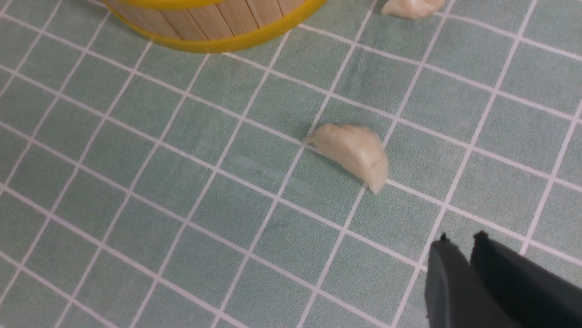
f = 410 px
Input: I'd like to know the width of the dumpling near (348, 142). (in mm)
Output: Looks like 28 mm.
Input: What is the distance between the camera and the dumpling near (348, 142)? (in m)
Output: Approximately 0.242 m.
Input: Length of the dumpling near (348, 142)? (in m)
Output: About 0.050 m.
